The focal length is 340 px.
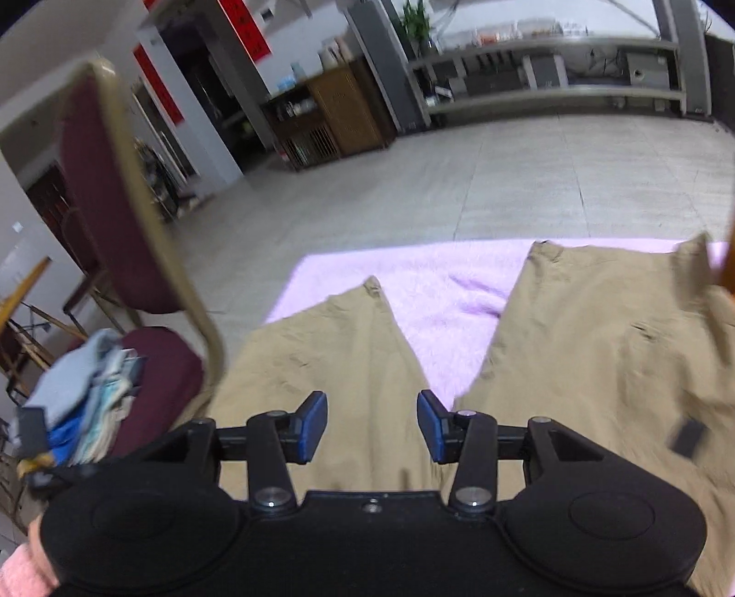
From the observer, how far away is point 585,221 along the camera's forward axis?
88.7cm

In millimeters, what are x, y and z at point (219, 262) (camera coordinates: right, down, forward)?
(-904, -316, 1837)

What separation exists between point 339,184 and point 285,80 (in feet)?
3.46

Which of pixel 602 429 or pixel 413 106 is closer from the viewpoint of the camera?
pixel 602 429

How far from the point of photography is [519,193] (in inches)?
43.93

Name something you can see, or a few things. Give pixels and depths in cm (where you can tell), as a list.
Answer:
- pink sleeve (19, 574)
- lilac cloth (414, 276): 40.0 cm
- small black tag (687, 439)
- wooden cabinet (340, 115): 179.7 cm

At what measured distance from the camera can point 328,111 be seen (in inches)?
70.58

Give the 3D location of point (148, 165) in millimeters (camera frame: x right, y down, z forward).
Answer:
(-2496, -1678, 2890)

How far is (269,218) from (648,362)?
6.671ft

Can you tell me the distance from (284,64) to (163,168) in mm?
1974

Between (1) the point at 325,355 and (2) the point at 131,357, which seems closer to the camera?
(1) the point at 325,355

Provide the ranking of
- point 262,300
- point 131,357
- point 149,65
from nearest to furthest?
point 131,357 → point 262,300 → point 149,65

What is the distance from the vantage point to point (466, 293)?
347 mm

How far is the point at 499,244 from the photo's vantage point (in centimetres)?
37.8

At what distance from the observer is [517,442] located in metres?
0.09

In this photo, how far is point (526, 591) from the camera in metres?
0.03

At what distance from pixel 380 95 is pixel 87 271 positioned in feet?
7.46

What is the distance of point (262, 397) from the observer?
0.36 m
